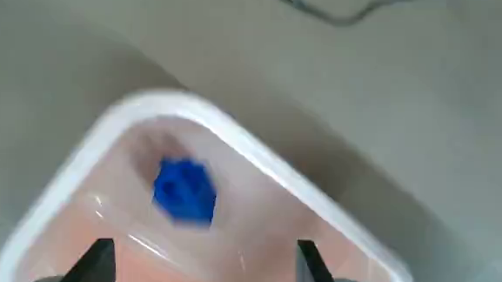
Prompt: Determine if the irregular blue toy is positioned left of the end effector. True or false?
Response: true

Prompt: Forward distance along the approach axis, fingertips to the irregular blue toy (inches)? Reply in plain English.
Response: Along the tool axis, the irregular blue toy sits beyond the tool tip by 8 inches.

